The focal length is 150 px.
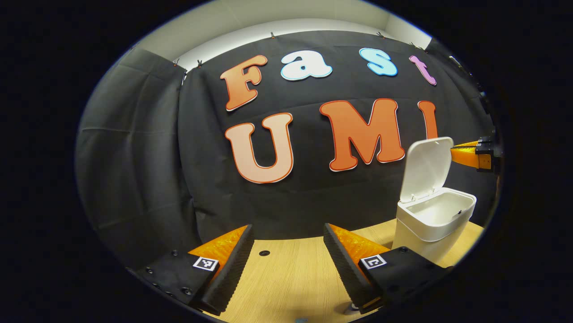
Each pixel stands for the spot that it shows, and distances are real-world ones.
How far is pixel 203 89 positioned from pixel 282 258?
1.074m

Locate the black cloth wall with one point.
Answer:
(147, 147)

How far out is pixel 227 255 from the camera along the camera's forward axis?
8.3cm

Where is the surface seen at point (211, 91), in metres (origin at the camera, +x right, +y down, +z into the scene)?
(-0.433, -0.481, 0.646)

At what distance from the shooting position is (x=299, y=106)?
533mm

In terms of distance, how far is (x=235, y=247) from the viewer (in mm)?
97

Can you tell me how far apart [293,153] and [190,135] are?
0.568 meters

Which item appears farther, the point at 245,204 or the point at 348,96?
the point at 245,204

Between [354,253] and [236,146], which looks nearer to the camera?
[354,253]

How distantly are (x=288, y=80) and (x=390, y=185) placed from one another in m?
0.684

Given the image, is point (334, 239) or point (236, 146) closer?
point (334, 239)

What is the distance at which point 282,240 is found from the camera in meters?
0.602

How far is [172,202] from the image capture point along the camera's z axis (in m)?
0.548

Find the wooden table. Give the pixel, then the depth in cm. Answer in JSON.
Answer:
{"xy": [286, 273], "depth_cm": 35.4}

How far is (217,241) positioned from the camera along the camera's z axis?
104 mm

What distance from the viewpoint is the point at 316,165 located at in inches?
21.39

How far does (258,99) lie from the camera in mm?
584

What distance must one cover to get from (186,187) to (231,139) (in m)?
0.405

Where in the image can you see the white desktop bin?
(432, 224)

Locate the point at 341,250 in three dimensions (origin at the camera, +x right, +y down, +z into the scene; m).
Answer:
(0.044, 0.078, 0.089)
